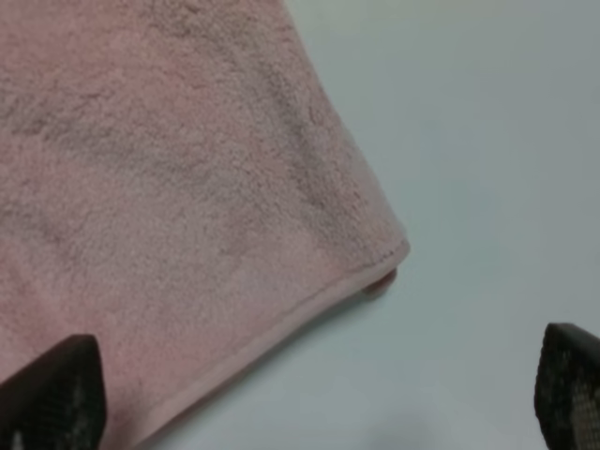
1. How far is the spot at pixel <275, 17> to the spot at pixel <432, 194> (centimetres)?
9.5 cm
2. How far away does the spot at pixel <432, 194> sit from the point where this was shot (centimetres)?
23.1 cm
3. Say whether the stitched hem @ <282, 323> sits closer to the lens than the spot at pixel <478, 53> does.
yes
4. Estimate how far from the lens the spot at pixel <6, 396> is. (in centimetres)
8.5 cm
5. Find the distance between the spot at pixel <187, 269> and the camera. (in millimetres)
190 mm
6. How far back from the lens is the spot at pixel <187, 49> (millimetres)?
184 mm
